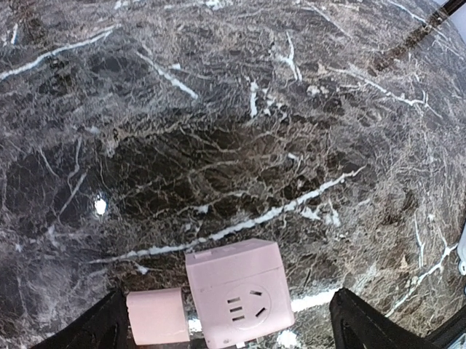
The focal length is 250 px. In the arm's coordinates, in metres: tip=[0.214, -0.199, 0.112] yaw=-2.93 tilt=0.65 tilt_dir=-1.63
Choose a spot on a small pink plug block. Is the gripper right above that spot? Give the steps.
Small pink plug block: at (155, 315)
Spot straight below the gripper: (216, 283)
Error right in the image ≈ -0.040 m
Error up in the image ≈ -0.031 m
Image right, in the arm's axes = (cos(yaw), sin(yaw)) = (cos(-2.93), sin(-2.93)) = (-0.978, -0.210)
Image up, in the arm's axes = (-sin(yaw), cos(yaw)) = (0.210, -0.978)
Move = error right × image right + error up × image up = -0.040 × (-0.978, -0.210) + (-0.031) × (0.210, -0.978) = (0.033, 0.039) m
New position = tip + move = (0.214, -0.199) + (0.033, 0.039) = (0.247, -0.160) m
Length of the move = √(0.033² + 0.039²) = 0.051 m
Lined up (within 0.02 m)? 0.051 ≥ 0.02, so no
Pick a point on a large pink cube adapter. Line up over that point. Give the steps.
Large pink cube adapter: at (239, 294)
Spot straight below the gripper: (216, 283)
Error right in the image ≈ 0.014 m
Error up in the image ≈ -0.008 m
Image right, in the arm's axes = (cos(yaw), sin(yaw)) = (cos(-2.93), sin(-2.93)) = (-0.978, -0.210)
Image up, in the arm's axes = (-sin(yaw), cos(yaw)) = (0.210, -0.978)
Move = error right × image right + error up × image up = 0.014 × (-0.978, -0.210) + (-0.008) × (0.210, -0.978) = (-0.015, 0.005) m
New position = tip + move = (0.214, -0.199) + (-0.015, 0.005) = (0.199, -0.194) m
Length of the move = √((-0.015)² + 0.005²) = 0.016 m
Already lined up (within 0.02 m)? 0.016 < 0.02, so yes
